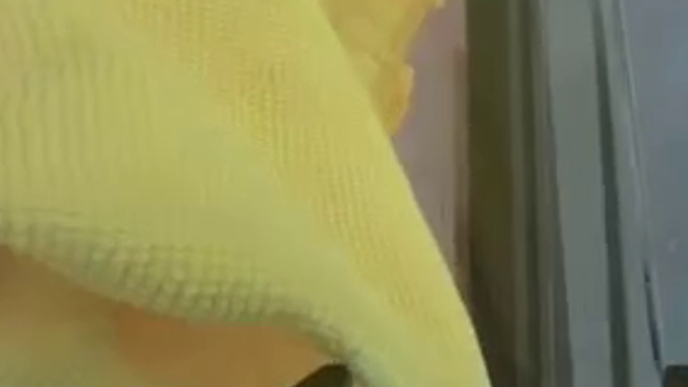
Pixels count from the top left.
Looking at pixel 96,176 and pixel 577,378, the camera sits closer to pixel 96,176.
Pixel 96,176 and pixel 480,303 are 19.6 cm apart.
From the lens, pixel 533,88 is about 28.6 cm away.
